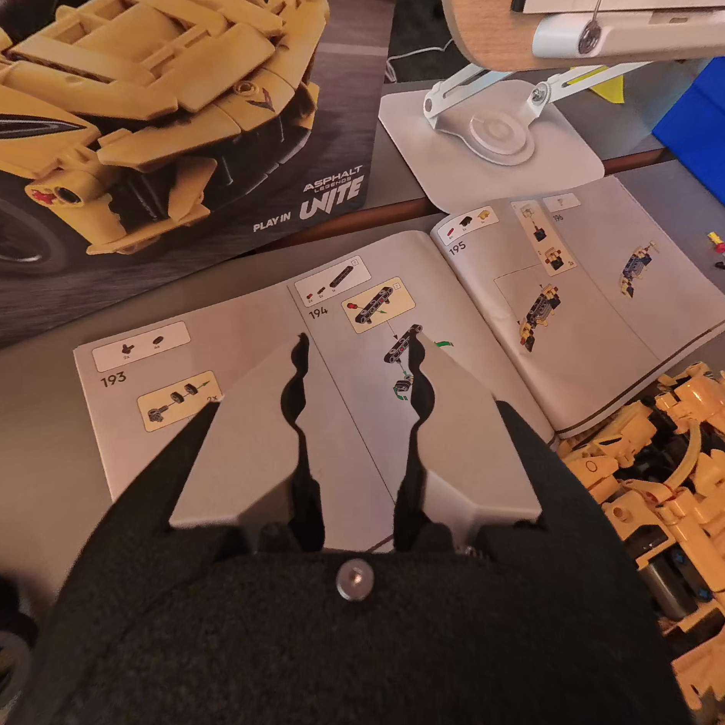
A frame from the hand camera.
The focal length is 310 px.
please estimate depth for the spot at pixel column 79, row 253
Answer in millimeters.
166 millimeters
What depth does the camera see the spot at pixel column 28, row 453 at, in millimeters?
173 millimeters
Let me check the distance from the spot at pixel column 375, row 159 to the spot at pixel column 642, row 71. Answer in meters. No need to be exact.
0.46 meters
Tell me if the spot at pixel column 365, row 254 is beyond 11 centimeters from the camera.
Yes
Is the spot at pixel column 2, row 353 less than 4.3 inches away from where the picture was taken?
No
